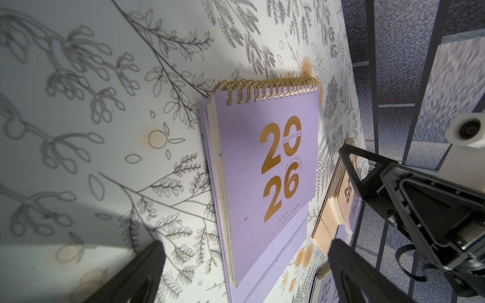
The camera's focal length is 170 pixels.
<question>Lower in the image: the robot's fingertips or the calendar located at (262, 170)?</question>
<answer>the robot's fingertips</answer>
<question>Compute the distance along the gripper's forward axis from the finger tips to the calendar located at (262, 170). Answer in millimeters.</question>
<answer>roughly 54 mm</answer>
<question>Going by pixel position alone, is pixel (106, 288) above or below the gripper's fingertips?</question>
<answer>below</answer>
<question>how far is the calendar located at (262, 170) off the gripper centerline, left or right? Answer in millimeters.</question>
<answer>14 mm right</answer>
